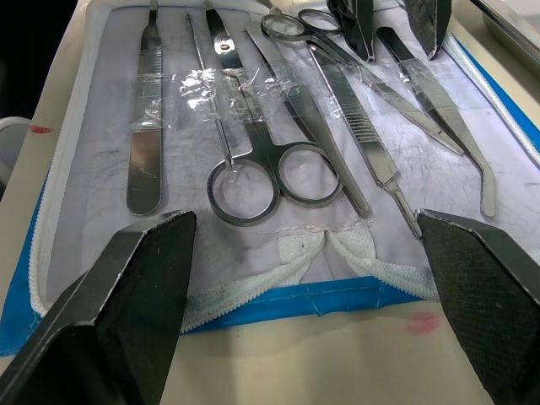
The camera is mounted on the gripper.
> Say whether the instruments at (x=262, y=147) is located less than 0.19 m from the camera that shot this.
yes
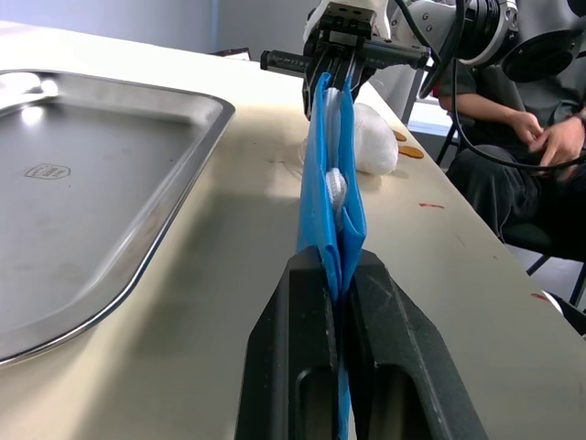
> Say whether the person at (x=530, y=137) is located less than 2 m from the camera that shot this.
yes
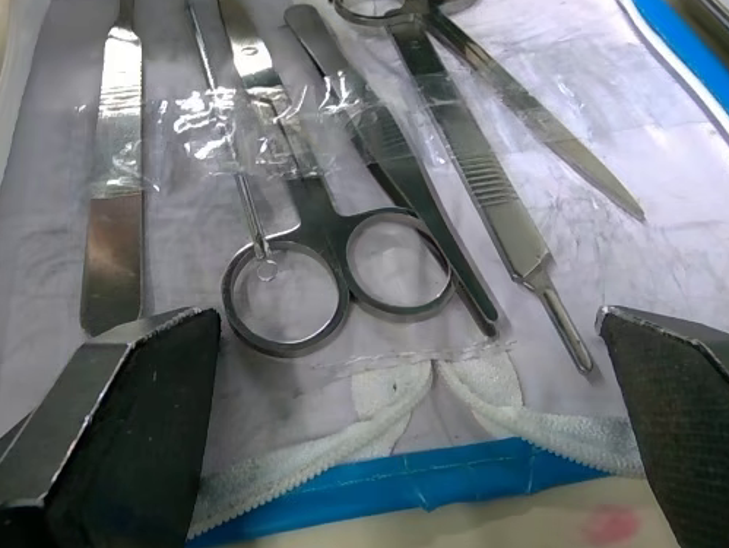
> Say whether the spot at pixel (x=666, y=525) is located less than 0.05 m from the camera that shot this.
no
